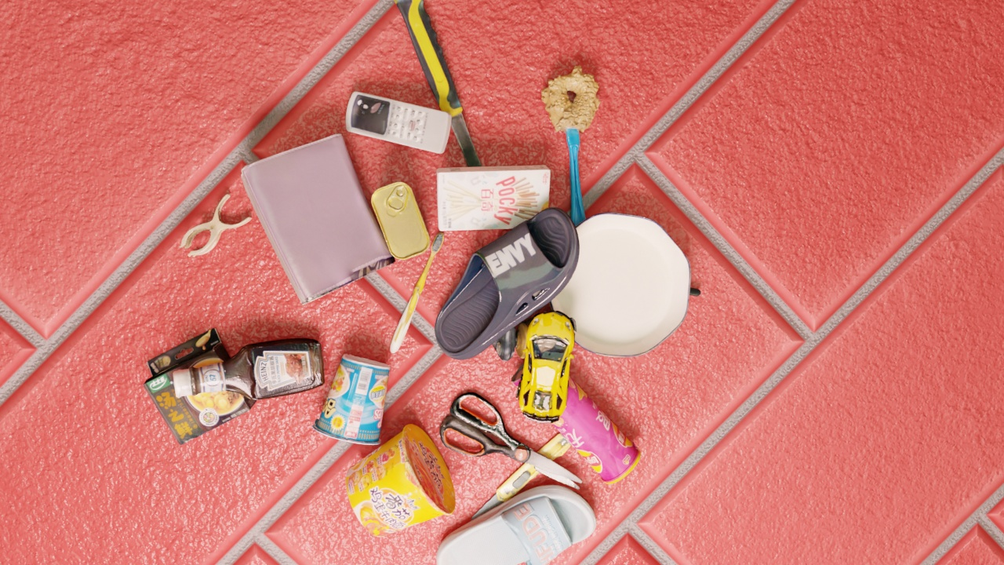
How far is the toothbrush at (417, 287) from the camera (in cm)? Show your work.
Edge pixels: (443, 232), (392, 352)
Physical span parallel to the image plane: about 19.0 cm
Span in pixels = sqrt((443 - 392)^2 + (352 - 232)^2) = 130 px
Focal length: about 720 px
Depth = focal length * physical span / span in pixels = 720 * 19.0 / 130 = 105.2 cm
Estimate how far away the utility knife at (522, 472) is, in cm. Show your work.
Edge pixels: (472, 518), (566, 439)
Physical span parallel to the image plane: about 18.6 cm
Span in pixels = sqrt((566 - 472)^2 + (518 - 439)^2) = 123 px
Depth = focal length * physical span / span in pixels = 720 * 18.6 / 123 = 108.9 cm
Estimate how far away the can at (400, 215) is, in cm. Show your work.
Edge pixels: (386, 185), (413, 256)
Physical span parallel to the image plane: about 10.7 cm
Span in pixels = sqrt((413 - 386)^2 + (256 - 185)^2) = 76 px
Depth = focal length * physical span / span in pixels = 720 * 10.7 / 76 = 101.4 cm
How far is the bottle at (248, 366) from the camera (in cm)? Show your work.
Edge pixels: (173, 384), (322, 361)
Physical span parallel to the image plane: about 20.9 cm
Span in pixels = sqrt((322 - 173)^2 + (384 - 361)^2) = 151 px
Depth = focal length * physical span / span in pixels = 720 * 20.9 / 151 = 99.7 cm
